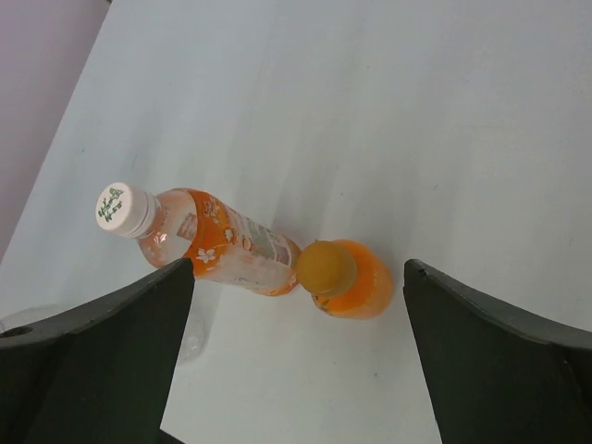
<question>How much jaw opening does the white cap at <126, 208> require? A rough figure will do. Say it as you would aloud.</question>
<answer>three centimetres</answer>
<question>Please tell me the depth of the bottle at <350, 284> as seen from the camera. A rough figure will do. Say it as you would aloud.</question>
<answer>twenty-six centimetres</answer>
